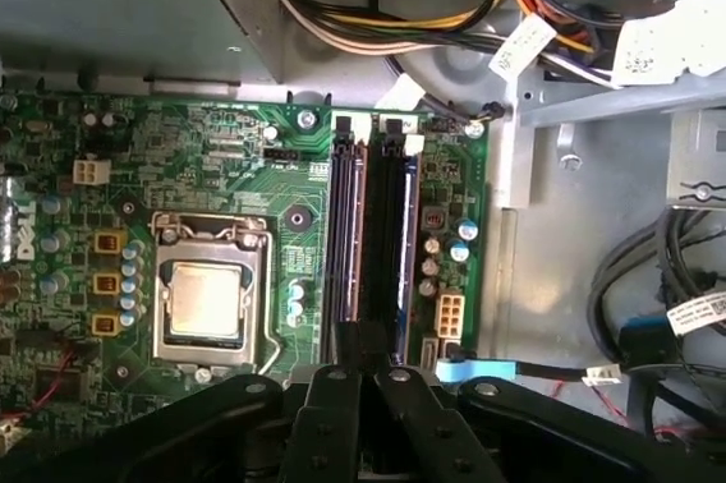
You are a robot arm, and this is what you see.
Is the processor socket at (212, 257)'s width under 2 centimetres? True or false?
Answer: false
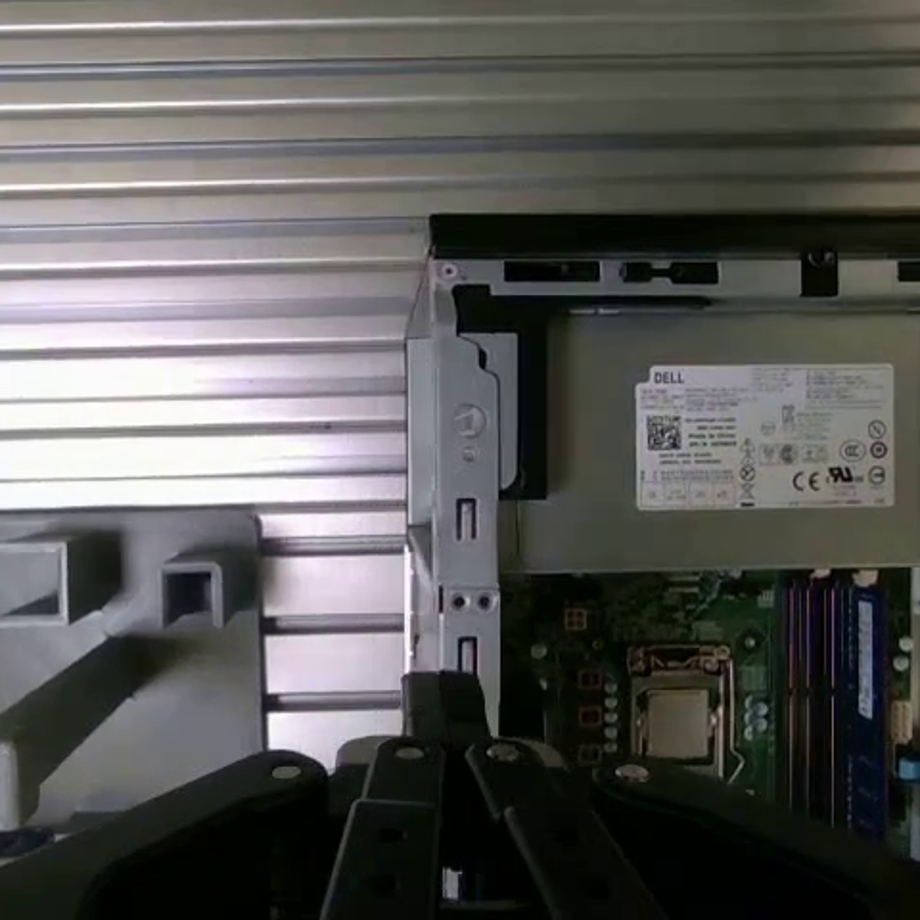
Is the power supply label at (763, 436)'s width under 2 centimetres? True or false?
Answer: false
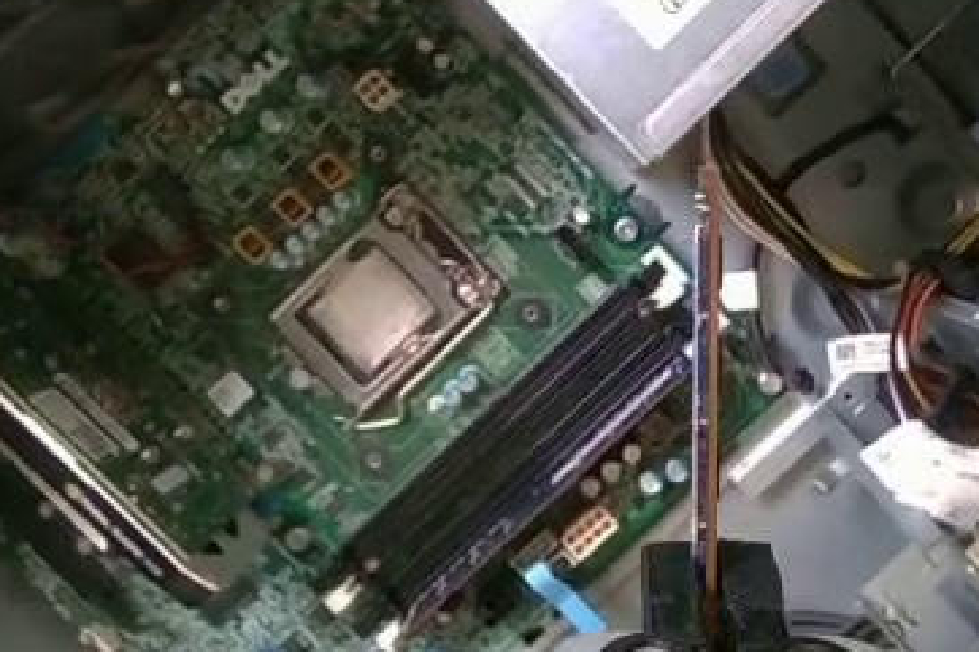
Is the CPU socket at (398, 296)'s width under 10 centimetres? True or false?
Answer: true
